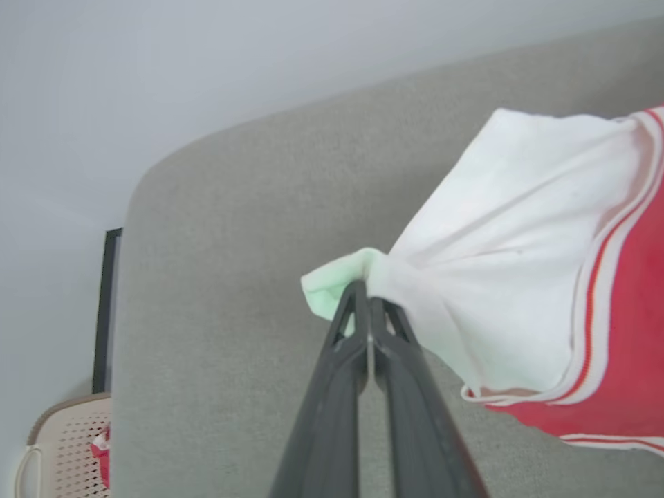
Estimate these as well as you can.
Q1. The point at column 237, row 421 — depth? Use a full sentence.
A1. In camera coordinates, the point at column 237, row 421 has a depth of 259 millimetres.

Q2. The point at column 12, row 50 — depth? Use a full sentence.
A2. In camera coordinates, the point at column 12, row 50 has a depth of 387 millimetres.

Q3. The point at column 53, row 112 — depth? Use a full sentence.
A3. In camera coordinates, the point at column 53, row 112 has a depth of 472 millimetres.

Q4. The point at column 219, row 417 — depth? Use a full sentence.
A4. In camera coordinates, the point at column 219, row 417 has a depth of 265 millimetres.

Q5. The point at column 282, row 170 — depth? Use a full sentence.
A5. In camera coordinates, the point at column 282, row 170 has a depth of 317 millimetres.

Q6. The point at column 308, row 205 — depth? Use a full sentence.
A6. In camera coordinates, the point at column 308, row 205 has a depth of 295 millimetres.

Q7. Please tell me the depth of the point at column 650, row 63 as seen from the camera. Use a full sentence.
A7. The distance between the lens and the point at column 650, row 63 is 253 millimetres.

